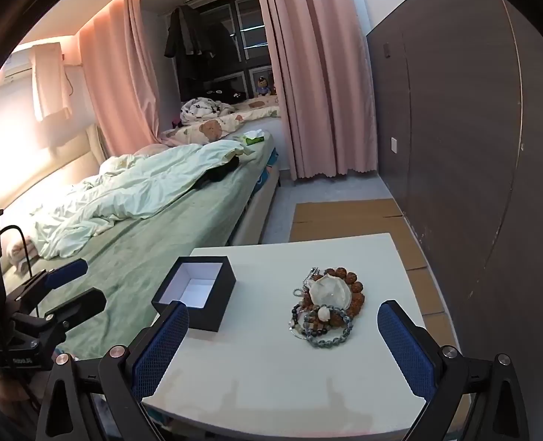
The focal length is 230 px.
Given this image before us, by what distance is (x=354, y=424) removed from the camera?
161 mm

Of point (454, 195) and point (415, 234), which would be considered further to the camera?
point (415, 234)

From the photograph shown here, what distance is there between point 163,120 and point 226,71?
1006 millimetres

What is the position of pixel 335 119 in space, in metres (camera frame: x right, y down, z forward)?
(0.455, -0.741, 1.501)

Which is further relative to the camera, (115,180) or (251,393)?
(115,180)

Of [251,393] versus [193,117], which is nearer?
[251,393]

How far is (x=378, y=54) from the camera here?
3.592ft

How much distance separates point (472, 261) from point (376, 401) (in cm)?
61.1

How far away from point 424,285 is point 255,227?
2.602 ft

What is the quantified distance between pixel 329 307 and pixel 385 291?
0.337 feet

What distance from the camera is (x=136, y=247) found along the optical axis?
589 mm

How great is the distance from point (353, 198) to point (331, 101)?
2.364 feet

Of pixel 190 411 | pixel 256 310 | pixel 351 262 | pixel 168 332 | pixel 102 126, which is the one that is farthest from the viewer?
pixel 102 126

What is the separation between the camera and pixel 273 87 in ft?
7.733

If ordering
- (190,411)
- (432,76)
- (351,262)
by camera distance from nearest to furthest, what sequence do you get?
1. (190,411)
2. (351,262)
3. (432,76)

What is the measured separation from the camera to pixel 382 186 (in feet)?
5.121

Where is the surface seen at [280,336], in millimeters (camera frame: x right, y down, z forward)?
(11, 162, 291)

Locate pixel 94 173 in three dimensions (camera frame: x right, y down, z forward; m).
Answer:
(-1.931, -0.549, 1.905)

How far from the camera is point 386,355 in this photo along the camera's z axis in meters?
0.223

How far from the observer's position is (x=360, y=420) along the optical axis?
0.532 ft

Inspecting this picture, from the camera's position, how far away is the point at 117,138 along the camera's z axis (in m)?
1.885

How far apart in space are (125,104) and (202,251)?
213.3cm

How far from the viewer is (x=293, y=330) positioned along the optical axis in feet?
0.970
